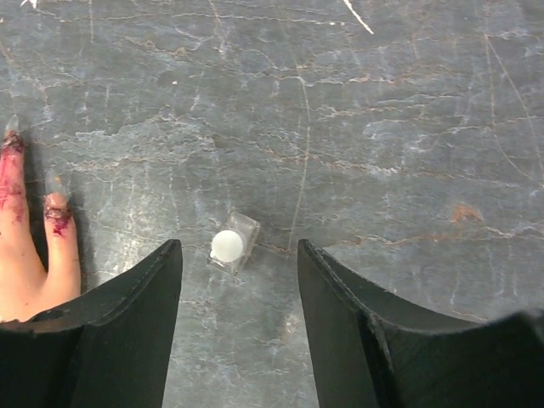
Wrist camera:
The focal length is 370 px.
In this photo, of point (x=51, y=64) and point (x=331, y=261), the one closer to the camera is point (x=331, y=261).
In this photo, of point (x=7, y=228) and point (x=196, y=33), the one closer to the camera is point (x=7, y=228).
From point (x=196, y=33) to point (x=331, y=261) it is 0.203 m.
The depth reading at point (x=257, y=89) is 0.249 m.
